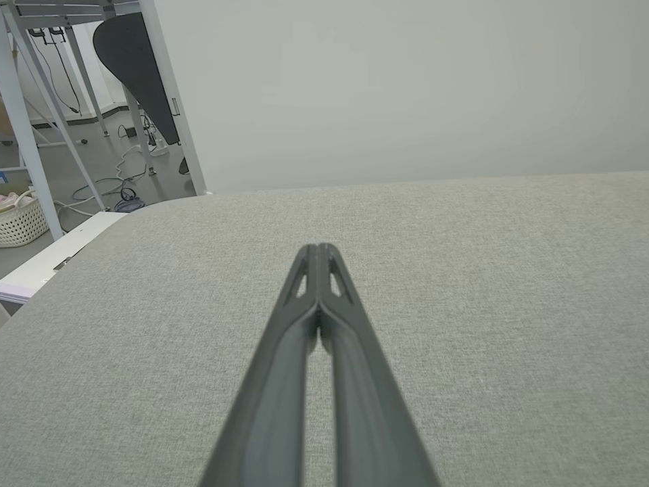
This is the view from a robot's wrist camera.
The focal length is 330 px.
The distance between the lens and point x=17, y=363 is 0.262 meters.
Seen from the camera, point x=521, y=46 lies at a depth of 0.565 meters.
The distance separating point x=521, y=46 and point x=17, y=363 is roughly 0.811 meters.
Depth comparison of point x=200, y=258 and point x=204, y=313: the farther is point x=200, y=258.
The depth at point x=69, y=104 is 2.264 meters.
Point x=69, y=104 lies at a distance from point x=220, y=50 of about 2.485 meters.
A string stretched from point x=204, y=313 to point x=200, y=258 would measure 0.084 meters.
Looking at point x=508, y=266 and point x=220, y=50, the one further back is point x=220, y=50.
